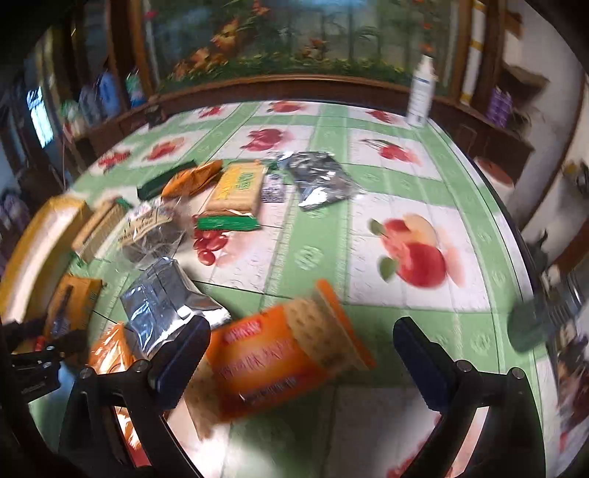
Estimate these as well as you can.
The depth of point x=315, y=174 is 0.23m.
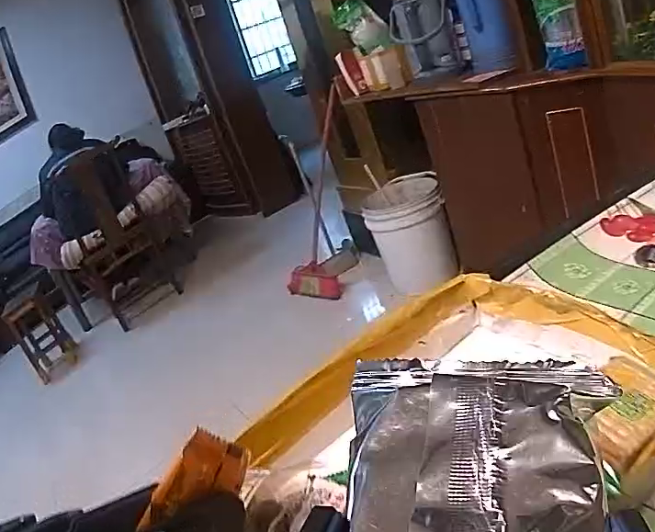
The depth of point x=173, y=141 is 4.60m.
